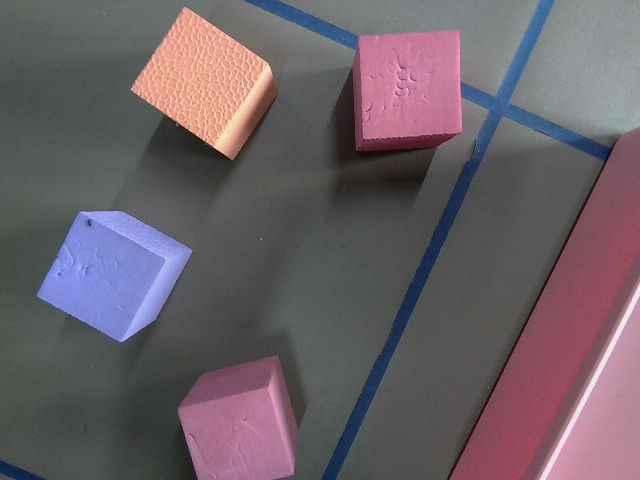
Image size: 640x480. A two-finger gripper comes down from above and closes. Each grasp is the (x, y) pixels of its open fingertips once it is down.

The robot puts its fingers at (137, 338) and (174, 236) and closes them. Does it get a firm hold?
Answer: Yes

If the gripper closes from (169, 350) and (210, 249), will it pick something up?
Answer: No

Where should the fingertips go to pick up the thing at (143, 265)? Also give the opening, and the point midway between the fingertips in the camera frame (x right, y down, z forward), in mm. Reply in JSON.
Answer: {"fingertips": [[122, 204], [151, 334]], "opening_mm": 90, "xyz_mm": [-124, 21, 312]}

